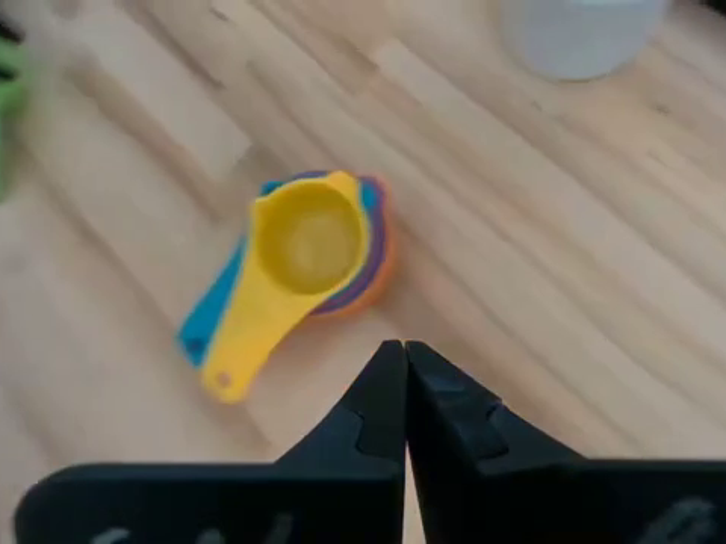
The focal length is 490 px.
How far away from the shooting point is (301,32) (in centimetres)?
35.7

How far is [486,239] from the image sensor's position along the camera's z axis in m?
0.309

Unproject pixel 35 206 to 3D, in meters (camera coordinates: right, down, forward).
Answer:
(-0.261, -0.052, 0.387)

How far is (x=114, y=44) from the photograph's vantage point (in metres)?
0.393

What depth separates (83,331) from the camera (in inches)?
14.21

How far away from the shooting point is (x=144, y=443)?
0.338 meters

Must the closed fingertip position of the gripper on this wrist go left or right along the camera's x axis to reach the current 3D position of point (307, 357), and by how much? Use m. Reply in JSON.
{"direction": "left", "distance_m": 0.046}

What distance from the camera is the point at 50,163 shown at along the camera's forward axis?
0.389 metres

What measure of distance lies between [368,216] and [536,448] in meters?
0.207

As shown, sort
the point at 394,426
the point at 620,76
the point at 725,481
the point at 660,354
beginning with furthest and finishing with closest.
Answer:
the point at 620,76 → the point at 660,354 → the point at 394,426 → the point at 725,481

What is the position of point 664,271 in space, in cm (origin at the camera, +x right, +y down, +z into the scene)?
(17.6, 0.0, 28.5)

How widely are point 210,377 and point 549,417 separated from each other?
197mm

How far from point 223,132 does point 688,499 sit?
0.367m

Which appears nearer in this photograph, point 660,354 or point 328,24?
point 660,354

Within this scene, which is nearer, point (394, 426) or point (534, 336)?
point (394, 426)

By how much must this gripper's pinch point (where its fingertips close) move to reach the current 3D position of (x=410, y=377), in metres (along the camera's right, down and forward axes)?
(-0.002, -0.001, -0.024)

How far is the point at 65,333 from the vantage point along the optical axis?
364mm

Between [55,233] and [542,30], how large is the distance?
14.64 inches

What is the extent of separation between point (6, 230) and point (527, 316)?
401mm

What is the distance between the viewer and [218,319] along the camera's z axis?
0.271 m

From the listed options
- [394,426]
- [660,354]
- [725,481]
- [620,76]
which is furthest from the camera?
[620,76]

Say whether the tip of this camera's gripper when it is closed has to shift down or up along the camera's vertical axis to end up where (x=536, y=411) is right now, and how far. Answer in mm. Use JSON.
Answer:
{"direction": "down", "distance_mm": 63}

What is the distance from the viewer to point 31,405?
36.2 cm

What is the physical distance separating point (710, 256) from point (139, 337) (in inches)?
14.60

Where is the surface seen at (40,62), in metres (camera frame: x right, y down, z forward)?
(-0.270, -0.175, 0.407)

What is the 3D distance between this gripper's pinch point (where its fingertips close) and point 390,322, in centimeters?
20.5

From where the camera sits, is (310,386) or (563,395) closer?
(563,395)
